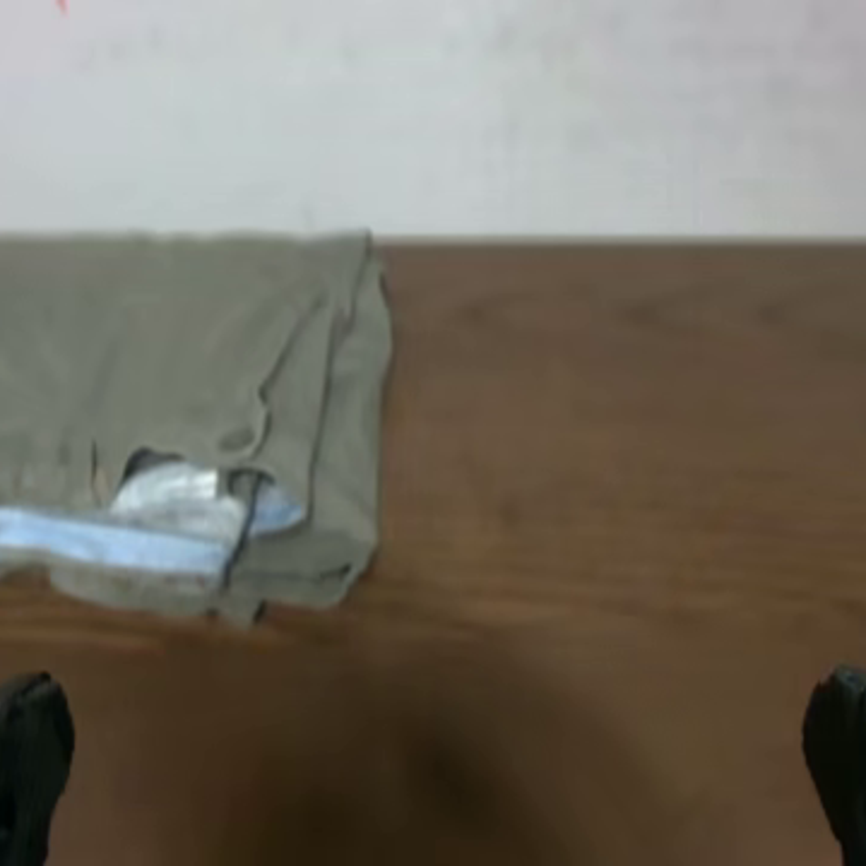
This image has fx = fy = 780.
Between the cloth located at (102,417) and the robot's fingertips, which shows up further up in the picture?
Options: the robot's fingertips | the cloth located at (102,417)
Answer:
the cloth located at (102,417)
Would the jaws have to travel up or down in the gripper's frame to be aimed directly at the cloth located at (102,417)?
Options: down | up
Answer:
down
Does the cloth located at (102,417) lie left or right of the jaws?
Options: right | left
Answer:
left
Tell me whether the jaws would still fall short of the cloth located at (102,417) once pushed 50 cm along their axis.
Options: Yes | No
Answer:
No
